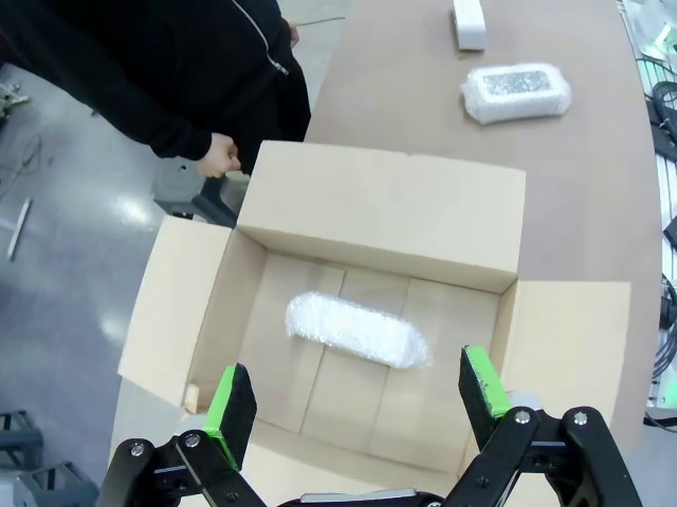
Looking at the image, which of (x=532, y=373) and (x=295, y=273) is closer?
(x=532, y=373)

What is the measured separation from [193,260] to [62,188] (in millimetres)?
2482

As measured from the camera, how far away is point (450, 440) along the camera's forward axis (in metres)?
0.439

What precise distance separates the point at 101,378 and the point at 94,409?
18.7 cm

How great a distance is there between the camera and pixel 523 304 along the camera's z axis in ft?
1.217

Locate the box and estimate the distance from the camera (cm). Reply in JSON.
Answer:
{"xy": [381, 211], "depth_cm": 43.1}

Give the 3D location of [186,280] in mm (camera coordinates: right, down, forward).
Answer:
(-197, 30, 476)

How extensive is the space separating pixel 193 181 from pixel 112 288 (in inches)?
38.99

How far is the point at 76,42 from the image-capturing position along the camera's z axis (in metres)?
0.389

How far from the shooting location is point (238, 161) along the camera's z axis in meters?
0.768

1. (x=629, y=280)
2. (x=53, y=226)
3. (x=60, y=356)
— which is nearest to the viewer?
(x=629, y=280)

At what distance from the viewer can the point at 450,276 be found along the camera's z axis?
45.4cm

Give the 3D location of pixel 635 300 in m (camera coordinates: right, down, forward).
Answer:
(0.421, 0.061, 0.422)

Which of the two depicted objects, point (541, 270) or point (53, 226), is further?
point (53, 226)

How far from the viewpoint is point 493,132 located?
53.6cm

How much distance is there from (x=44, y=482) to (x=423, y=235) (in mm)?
2469

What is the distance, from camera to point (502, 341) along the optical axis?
15.48 inches

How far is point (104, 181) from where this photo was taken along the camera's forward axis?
205.7cm
